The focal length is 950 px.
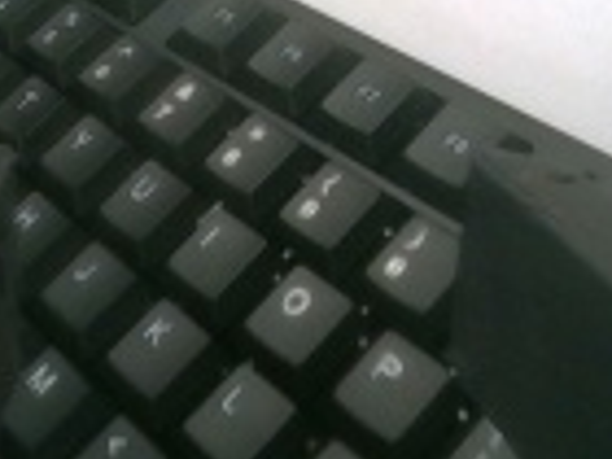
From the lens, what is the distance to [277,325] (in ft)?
0.513

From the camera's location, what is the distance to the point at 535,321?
0.091m

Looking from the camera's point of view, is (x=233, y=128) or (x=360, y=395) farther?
(x=233, y=128)

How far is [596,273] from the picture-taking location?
0.081 metres

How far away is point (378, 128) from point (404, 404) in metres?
0.051

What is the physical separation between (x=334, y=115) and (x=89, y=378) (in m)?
0.064

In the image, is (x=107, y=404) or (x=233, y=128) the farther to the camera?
(x=233, y=128)

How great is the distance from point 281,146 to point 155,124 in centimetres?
2.6

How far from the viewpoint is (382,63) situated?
7.09 inches

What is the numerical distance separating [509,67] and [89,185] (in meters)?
0.091

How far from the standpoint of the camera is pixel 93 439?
152mm

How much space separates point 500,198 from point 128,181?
95 mm

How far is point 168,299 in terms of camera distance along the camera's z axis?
6.63 inches

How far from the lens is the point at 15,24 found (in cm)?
20.4

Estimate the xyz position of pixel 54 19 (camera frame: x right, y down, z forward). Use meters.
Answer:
(-0.056, -0.046, 0.202)

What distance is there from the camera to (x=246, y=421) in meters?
0.149

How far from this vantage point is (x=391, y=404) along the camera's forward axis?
0.482ft

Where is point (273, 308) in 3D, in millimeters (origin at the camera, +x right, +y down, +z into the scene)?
(-6, 13, 158)

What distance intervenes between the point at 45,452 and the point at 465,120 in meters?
0.090

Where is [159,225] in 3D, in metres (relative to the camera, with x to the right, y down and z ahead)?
(-0.027, -0.001, 0.170)
